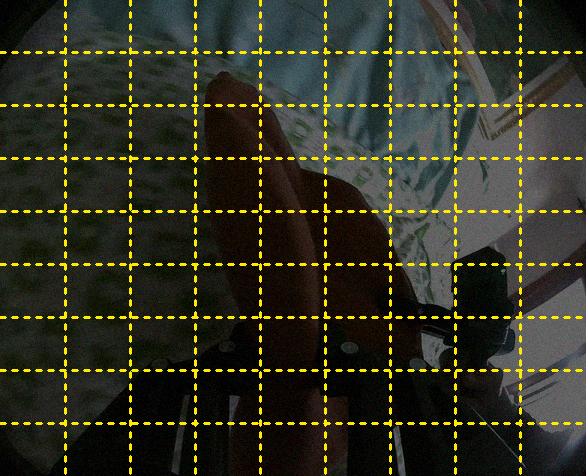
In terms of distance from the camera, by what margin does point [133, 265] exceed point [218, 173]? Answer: 5 centimeters
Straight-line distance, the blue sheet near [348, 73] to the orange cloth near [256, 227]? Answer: 35 centimeters
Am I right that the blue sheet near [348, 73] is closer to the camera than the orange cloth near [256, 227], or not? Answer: No
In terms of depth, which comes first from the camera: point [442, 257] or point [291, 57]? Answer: Point [291, 57]
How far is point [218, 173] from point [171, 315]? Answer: 13 centimeters
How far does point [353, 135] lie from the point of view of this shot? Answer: 40 centimeters
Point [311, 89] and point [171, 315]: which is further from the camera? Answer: Point [311, 89]
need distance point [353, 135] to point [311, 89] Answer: 13 centimeters
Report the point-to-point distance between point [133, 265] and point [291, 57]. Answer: 35 centimeters
